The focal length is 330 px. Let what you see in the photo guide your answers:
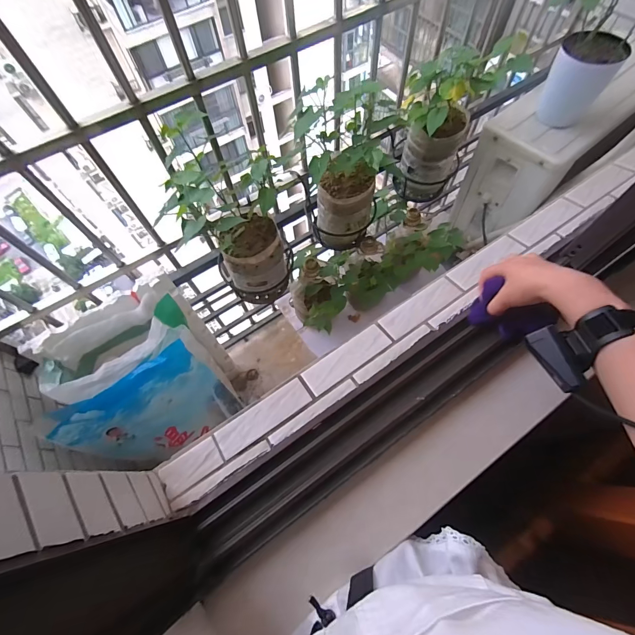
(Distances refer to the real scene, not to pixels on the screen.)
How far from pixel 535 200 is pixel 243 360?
1.212 meters

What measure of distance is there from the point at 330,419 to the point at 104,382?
24.77 inches

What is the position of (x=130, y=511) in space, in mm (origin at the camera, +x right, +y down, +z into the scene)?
(-195, 202, 346)

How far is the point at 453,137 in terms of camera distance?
934 millimetres

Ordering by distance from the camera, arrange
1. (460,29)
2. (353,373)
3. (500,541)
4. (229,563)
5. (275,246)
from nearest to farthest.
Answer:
(229,563) < (353,373) < (500,541) < (275,246) < (460,29)

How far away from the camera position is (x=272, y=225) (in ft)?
2.733

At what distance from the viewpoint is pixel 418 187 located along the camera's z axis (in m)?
1.113

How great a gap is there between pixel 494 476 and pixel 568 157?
2.654ft

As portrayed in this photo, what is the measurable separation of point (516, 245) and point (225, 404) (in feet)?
2.753

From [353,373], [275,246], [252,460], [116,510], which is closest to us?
[116,510]

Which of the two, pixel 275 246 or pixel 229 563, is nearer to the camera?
pixel 229 563

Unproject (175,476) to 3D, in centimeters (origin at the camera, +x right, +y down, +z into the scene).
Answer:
(-19.2, 21.4, 44.8)

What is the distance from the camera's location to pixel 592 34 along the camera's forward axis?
762 mm

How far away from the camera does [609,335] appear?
12.51 inches

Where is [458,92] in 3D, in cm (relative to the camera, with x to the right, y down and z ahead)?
(32.7, -52.1, 76.8)

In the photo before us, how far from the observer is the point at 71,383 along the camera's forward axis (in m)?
0.751

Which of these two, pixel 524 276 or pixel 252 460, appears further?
pixel 252 460

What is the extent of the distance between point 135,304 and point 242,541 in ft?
2.261

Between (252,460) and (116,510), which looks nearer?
(116,510)

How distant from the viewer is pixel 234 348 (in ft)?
4.839

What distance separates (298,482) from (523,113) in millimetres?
1110

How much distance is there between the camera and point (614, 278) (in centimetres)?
76.9

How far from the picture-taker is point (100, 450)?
2.716 ft
